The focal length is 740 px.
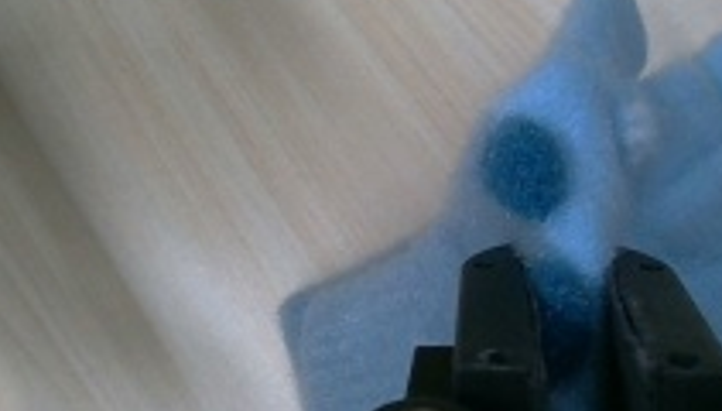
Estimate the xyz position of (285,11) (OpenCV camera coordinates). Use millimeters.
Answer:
(-17, -47, 190)

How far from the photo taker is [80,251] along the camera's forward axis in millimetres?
194

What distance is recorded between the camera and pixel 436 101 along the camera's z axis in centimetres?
17.3

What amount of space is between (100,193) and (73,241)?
1.3 cm

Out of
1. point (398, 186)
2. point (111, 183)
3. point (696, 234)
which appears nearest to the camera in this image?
point (696, 234)

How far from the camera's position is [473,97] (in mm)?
170

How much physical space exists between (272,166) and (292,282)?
0.093 ft

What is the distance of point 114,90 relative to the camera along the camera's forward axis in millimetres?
200

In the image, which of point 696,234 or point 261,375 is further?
point 261,375

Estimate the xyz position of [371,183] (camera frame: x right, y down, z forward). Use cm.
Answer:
(0.3, -0.5, 17.4)

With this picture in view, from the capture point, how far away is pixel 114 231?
192mm

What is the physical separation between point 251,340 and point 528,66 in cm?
8.9

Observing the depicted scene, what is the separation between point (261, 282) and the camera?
0.582ft

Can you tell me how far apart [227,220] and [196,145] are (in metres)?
0.02

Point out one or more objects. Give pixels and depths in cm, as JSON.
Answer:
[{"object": "glove", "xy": [566, 200], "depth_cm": 9.0}]

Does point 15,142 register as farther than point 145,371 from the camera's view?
Yes

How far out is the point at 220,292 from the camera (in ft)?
0.59

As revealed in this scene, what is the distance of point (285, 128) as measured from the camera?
7.23 inches
